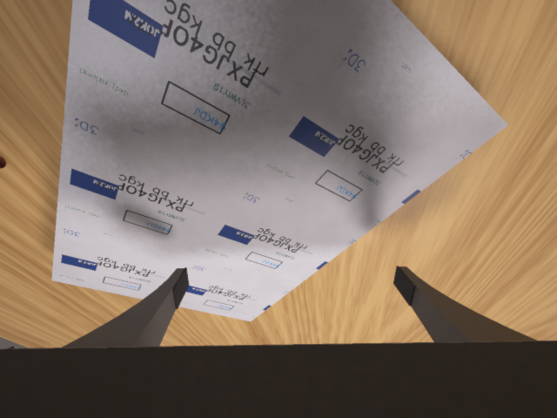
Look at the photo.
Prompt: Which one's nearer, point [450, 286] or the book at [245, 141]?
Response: the book at [245, 141]

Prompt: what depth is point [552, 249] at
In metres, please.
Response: about 0.195 meters

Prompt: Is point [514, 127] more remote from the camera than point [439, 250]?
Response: no

